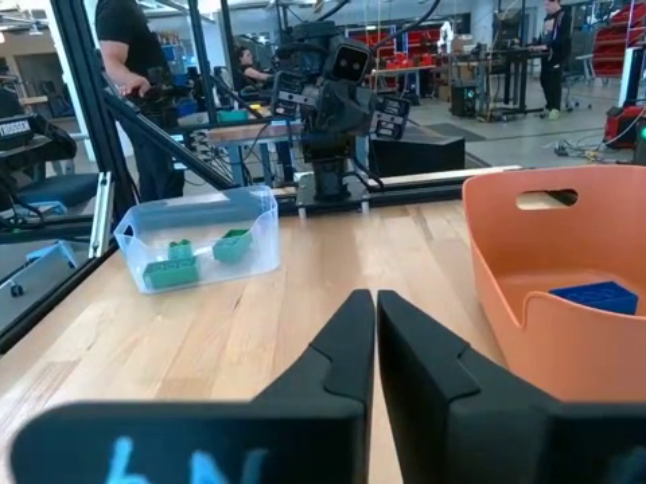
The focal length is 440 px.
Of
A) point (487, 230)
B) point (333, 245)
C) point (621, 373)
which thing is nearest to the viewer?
point (621, 373)

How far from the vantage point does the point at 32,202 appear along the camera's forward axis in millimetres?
2253

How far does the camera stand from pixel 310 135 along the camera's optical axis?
0.67m

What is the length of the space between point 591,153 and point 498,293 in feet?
13.65

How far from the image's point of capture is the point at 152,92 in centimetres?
188.0

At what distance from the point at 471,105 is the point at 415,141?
11.992 ft

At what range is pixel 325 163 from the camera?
0.71 m

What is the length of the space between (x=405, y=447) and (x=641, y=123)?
13.306ft

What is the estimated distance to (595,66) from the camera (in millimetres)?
5716

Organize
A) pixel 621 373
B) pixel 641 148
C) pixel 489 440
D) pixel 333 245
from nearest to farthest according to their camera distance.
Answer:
1. pixel 489 440
2. pixel 621 373
3. pixel 333 245
4. pixel 641 148

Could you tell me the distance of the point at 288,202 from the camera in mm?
723

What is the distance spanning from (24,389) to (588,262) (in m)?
0.54

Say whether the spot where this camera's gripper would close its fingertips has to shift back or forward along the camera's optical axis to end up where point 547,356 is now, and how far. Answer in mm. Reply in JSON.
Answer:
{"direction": "forward", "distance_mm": 148}

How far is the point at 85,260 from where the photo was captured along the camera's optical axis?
64.3 centimetres

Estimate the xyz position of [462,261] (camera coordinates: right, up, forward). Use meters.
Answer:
(0.165, -0.023, 0.509)

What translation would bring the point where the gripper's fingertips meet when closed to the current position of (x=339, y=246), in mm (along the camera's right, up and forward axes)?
(10, 12, 479)

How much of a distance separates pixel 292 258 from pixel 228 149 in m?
1.46

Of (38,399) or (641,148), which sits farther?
(641,148)

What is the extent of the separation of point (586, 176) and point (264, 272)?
1.192ft

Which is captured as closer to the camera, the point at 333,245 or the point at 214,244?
the point at 214,244

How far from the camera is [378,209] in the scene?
0.71 m

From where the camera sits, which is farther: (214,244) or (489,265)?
(214,244)

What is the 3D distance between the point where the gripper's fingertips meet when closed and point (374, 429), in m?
0.21

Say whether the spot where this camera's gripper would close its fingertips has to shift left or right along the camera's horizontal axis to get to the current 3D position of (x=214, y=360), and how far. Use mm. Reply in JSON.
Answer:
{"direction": "left", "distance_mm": 108}

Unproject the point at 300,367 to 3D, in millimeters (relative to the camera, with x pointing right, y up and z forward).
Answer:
(-3, -19, 67)

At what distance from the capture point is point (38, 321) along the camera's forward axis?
484 millimetres

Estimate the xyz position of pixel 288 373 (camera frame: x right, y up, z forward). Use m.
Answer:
(-0.005, -0.020, 0.066)
